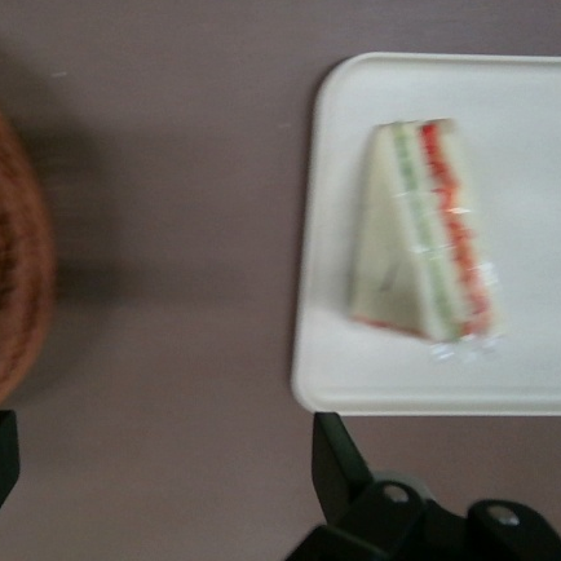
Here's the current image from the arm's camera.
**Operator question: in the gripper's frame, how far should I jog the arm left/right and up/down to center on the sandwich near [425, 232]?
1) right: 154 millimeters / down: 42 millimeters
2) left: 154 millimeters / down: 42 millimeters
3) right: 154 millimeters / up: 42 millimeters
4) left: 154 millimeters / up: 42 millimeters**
3

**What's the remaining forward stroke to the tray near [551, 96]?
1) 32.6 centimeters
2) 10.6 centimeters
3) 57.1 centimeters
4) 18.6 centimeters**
4

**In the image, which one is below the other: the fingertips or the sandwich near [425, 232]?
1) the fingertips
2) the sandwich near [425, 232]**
1

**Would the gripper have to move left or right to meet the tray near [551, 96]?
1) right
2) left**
1

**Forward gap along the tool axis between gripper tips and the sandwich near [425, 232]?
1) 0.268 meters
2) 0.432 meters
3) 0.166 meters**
3

